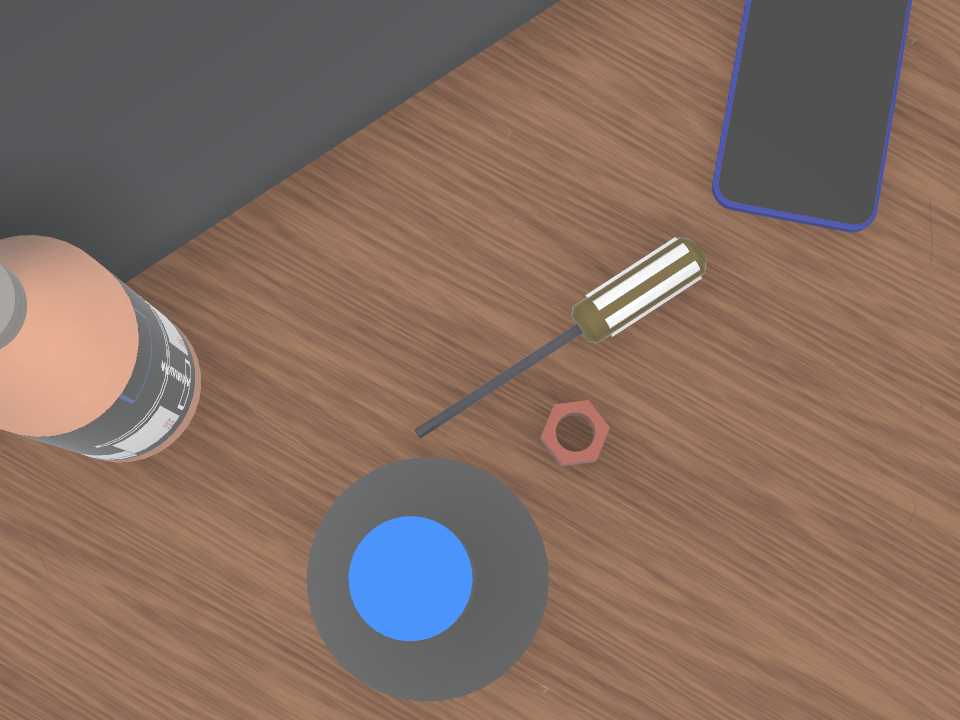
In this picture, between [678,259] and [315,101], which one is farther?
[678,259]

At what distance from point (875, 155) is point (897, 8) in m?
0.068

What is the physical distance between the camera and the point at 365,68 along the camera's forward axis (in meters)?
0.642

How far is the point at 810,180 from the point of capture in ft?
2.297

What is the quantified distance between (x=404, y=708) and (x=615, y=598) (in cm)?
10.1

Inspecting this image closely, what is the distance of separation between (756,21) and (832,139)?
0.063 meters

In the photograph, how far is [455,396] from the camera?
0.696 metres

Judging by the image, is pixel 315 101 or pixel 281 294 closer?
pixel 315 101

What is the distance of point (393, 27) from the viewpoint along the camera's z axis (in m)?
0.619

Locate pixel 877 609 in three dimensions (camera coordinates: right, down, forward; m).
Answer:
(0.170, 0.107, 0.683)

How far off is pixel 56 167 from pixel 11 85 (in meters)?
0.077

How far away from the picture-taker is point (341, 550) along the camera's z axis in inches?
18.70

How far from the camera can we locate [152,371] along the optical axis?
59.9 cm

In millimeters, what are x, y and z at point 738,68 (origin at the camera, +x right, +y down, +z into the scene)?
(114, -129, 707)

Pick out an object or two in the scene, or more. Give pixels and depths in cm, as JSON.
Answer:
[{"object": "bottle", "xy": [427, 579], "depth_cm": 38.7}, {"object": "nut", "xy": [582, 412], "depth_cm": 68.1}]

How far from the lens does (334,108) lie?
663 mm

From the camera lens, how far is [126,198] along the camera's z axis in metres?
0.609
